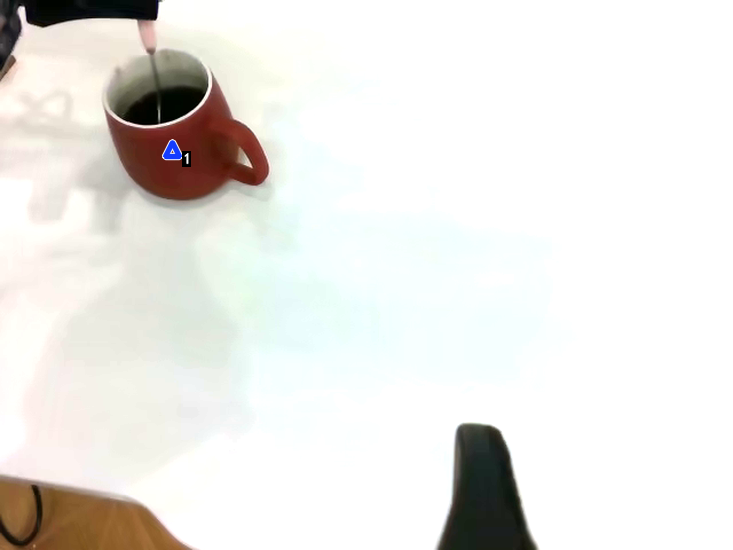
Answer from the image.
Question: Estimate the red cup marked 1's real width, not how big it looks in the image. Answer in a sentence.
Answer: For the red cup marked 1, the width is 10 centimeters.

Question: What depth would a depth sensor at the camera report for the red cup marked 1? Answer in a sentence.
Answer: The picture puts the red cup marked 1 at a depth of 52 centimeters.

